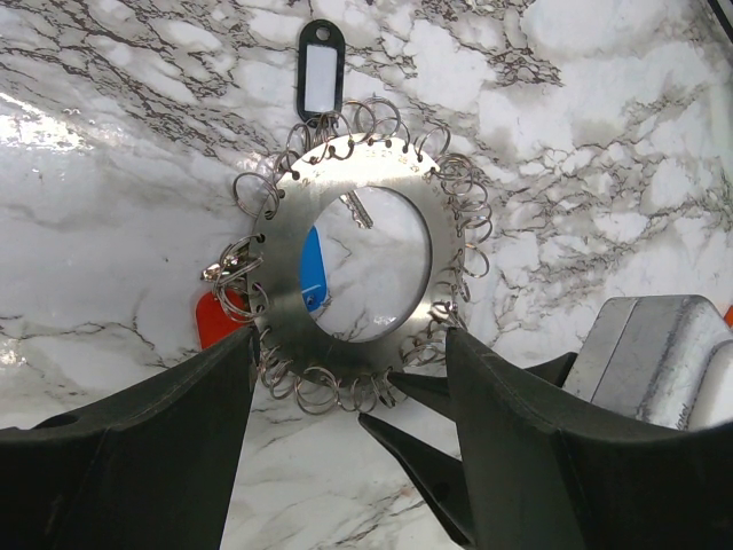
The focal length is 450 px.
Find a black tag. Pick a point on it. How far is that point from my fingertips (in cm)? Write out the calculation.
Where the fingertips would meet: at (350, 337), depth ≈ 14.9 cm
Black tag: at (320, 55), depth ≈ 21.0 cm
Forward = object depth - fingertip depth = 21.0 - 14.9 = 6.1 cm
Right of the fingertips ≈ -1.7 cm
Down from the fingertips ≈ -12.5 cm
Straight-line distance = √(forward² + right² + down²) = √(6.1² + (-1.7)² + (-12.5)²) = 14.0 cm
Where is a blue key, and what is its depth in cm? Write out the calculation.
Pixel: (313, 266)
Edge pixels: (308, 232), (316, 310)
Size in pixels = √((316 - 308)² + (310 - 232)²) = 78 px
Physical size ≈ 4.1 cm
Depth = focal length · physical size / size in pixels = 450 · 4.1 / 78 = 23.7 cm
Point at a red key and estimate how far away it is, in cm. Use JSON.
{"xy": [213, 321], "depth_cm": 20.8}
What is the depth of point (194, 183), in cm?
19.7
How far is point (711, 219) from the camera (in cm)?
44.7
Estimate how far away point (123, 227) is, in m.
0.19
